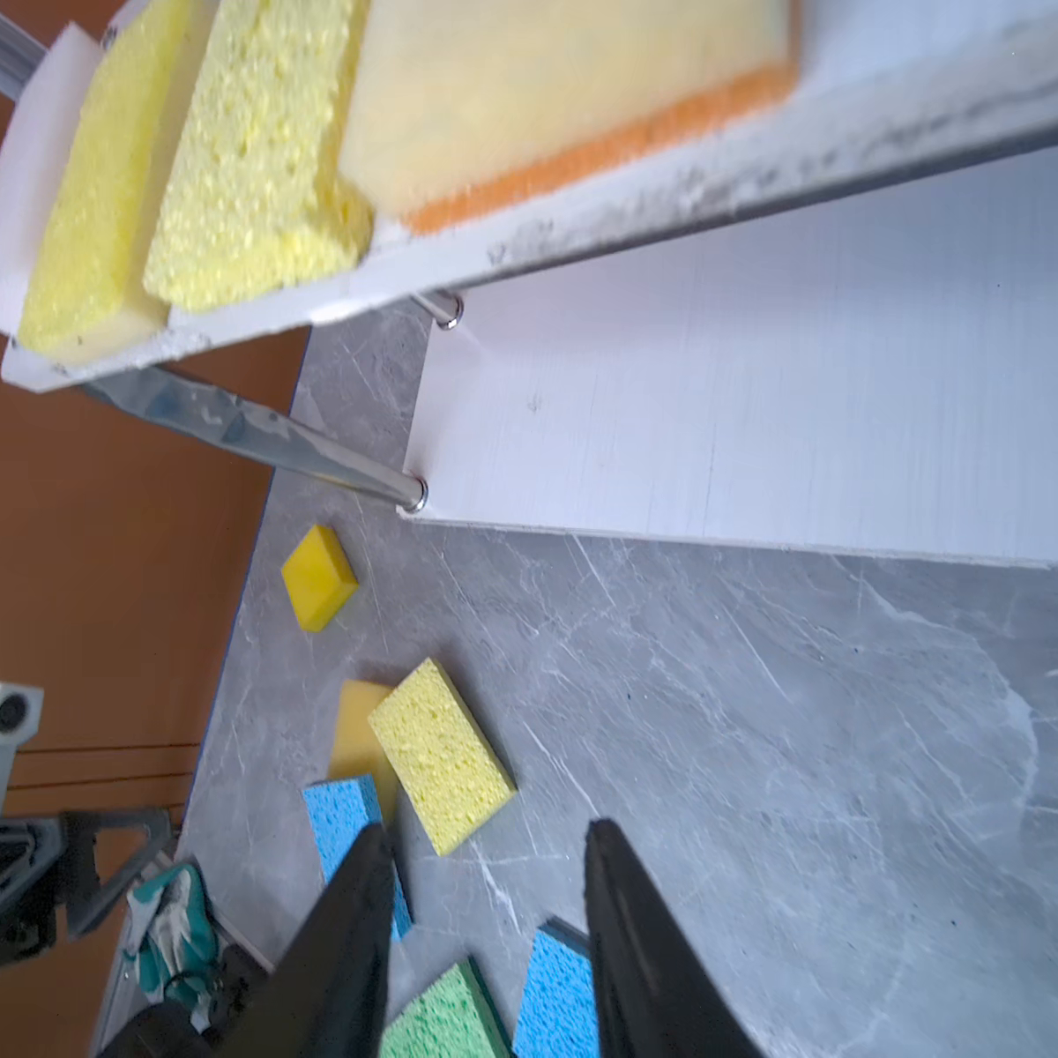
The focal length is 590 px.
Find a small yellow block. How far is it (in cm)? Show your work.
Location: (323, 585)
Endpoints: (301, 541), (333, 615)
Span in the image = sqrt((333 - 301)^2 + (615 - 541)^2) = 81 px
Physical span ≈ 8.7 cm
Distance = focal length * physical span / span in the image = 590 * 8.7 / 81 = 63.4 cm
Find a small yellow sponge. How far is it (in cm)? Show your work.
Location: (428, 733)
Endpoints: (400, 779), (479, 731)
Span in the image = sqrt((479 - 400)^2 + (779 - 731)^2) = 92 px
Physical span ≈ 7.8 cm
Distance = focal length * physical span / span in the image = 590 * 7.8 / 92 = 50.0 cm
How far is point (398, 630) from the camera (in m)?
0.57
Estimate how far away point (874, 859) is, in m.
0.32
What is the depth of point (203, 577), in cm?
76.9
